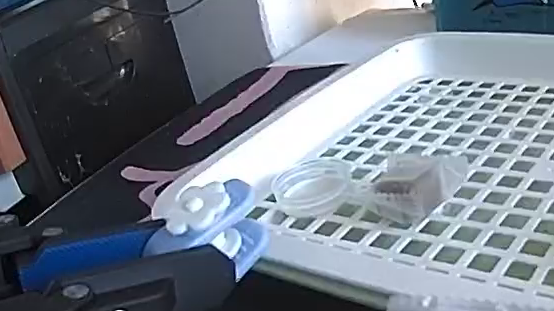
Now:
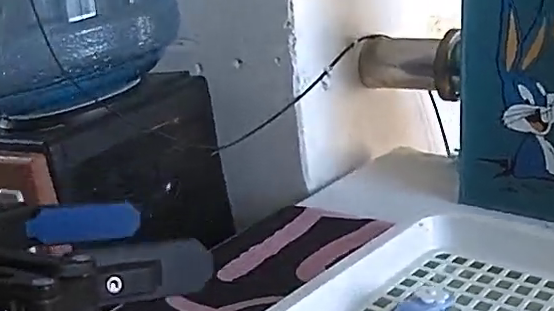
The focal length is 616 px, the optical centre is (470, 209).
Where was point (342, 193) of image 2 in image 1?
[310, 51]
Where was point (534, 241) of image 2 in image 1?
[526, 49]
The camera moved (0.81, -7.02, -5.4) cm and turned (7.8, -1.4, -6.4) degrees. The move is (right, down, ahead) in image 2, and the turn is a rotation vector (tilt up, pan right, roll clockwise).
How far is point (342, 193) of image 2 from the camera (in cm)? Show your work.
Same point in image 1: (310, 51)
Lens distortion: too large to triangulate
Depth by eye ≈ 63.1 cm
